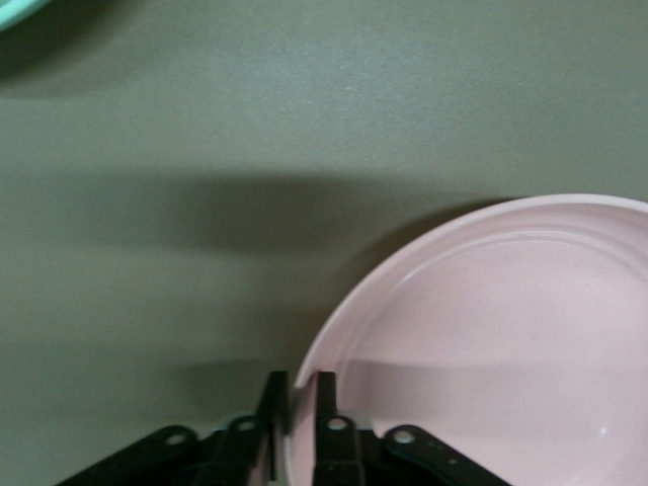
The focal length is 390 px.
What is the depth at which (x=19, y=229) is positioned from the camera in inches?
5.81

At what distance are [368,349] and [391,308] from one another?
2.0 cm

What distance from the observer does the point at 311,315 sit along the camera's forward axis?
16.1 cm

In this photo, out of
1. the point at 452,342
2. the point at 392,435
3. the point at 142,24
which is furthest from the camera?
the point at 452,342

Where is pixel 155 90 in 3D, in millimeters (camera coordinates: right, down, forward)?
(-61, -55, 138)

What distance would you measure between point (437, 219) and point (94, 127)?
0.132 meters

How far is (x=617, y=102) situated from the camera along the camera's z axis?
0.145 m

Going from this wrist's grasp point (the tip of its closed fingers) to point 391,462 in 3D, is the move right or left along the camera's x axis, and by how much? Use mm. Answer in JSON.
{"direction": "right", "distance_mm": 28}

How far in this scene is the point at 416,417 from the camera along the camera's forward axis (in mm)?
170

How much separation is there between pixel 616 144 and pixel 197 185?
16.0 cm

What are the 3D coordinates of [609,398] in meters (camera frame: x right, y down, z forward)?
(0.122, 0.066, 0.169)

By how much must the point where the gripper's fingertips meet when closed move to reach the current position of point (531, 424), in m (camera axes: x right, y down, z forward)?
(0.100, 0.016, 0.007)

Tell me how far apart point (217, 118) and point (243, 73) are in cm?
1.8

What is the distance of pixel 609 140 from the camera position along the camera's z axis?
148 millimetres

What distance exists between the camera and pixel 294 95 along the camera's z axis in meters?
0.140

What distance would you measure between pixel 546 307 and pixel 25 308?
0.688ft

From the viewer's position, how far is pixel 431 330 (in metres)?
0.161

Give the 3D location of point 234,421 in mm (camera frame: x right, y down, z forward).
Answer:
(-29, 54, 121)

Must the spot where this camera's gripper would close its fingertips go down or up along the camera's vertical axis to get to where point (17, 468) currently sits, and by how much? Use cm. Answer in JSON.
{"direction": "down", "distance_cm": 3.5}

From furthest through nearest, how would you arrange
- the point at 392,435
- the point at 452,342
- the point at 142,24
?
1. the point at 452,342
2. the point at 142,24
3. the point at 392,435

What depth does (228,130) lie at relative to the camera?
5.59 inches

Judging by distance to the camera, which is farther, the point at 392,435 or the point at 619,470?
the point at 619,470

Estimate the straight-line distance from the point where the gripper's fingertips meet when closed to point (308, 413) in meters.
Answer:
0.015

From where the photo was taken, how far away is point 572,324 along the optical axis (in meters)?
0.161

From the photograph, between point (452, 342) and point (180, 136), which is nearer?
point (180, 136)

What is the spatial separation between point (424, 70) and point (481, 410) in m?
0.142
